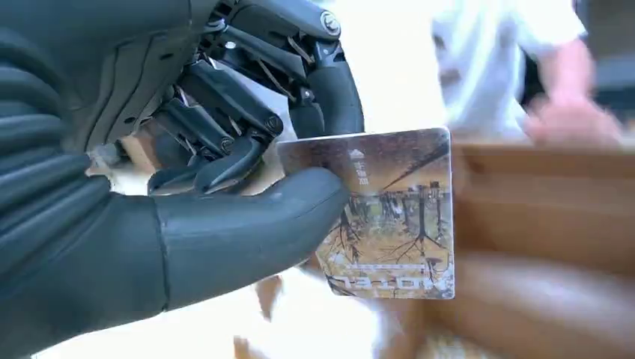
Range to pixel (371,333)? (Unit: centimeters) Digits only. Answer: 18.7
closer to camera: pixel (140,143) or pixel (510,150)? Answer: pixel (510,150)
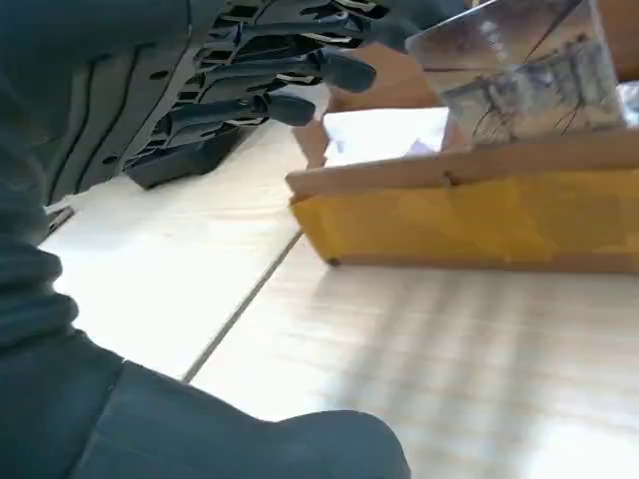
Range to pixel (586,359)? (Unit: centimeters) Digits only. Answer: 15.1
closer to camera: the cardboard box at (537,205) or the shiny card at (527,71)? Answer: shiny card
